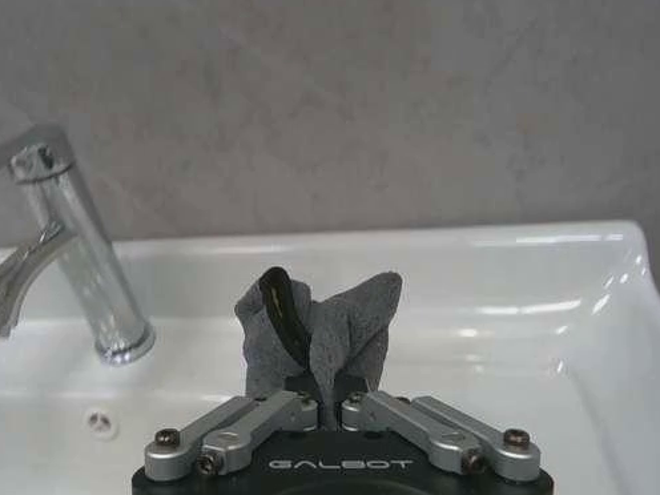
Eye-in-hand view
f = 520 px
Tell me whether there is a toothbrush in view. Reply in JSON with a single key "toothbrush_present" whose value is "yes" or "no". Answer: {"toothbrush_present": "no"}
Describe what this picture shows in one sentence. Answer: A robotic gripper labelled GALBOT holds a gray cloth over a white sink with a chrome faucet, in front of a gray wall.
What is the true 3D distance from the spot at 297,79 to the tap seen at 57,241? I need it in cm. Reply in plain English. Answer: Estimated: 19.8 cm.
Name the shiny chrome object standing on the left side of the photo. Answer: A faucet
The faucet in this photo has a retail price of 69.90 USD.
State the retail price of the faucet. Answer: The faucet's retail price is 69.90 USD.
